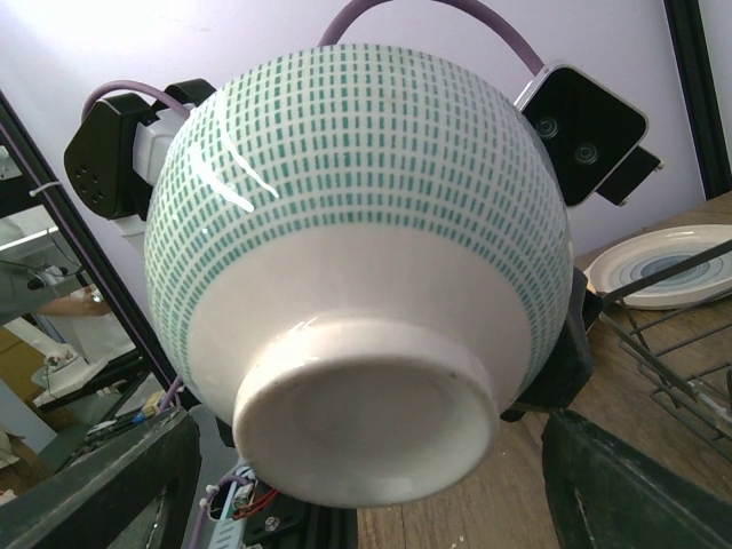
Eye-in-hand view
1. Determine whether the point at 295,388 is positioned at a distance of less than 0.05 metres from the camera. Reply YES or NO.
NO.
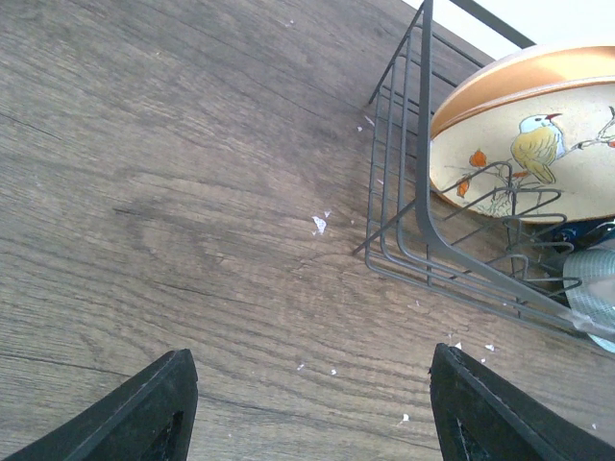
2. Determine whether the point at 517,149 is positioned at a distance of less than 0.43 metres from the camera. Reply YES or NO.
YES.
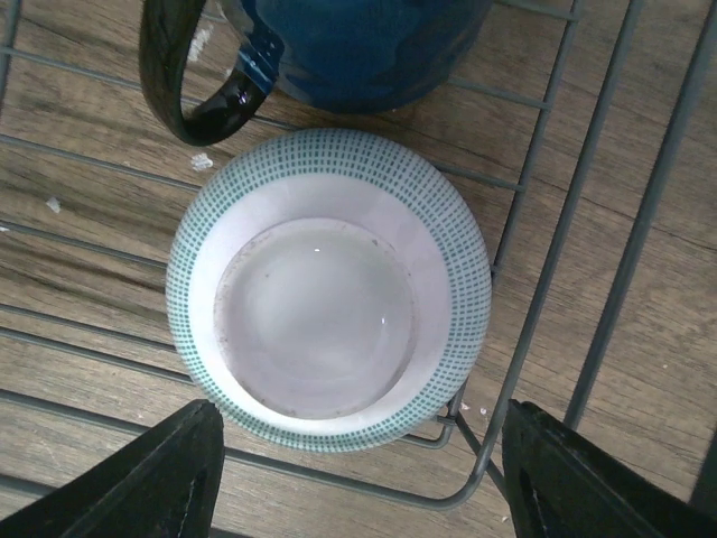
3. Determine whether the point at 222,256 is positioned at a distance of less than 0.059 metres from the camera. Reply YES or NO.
NO.
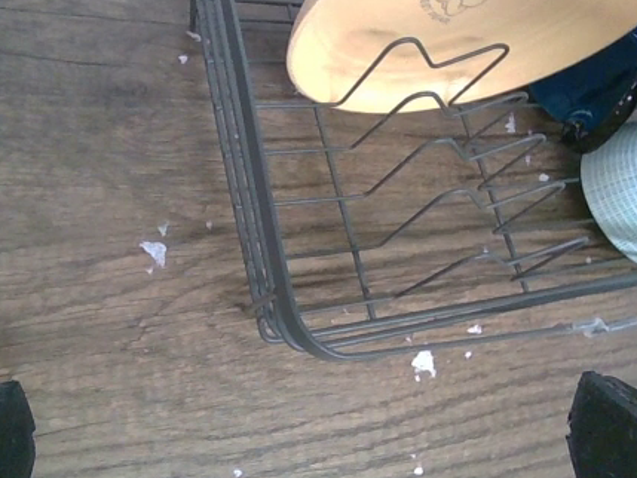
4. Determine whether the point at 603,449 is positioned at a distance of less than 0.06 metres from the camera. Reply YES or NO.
NO.
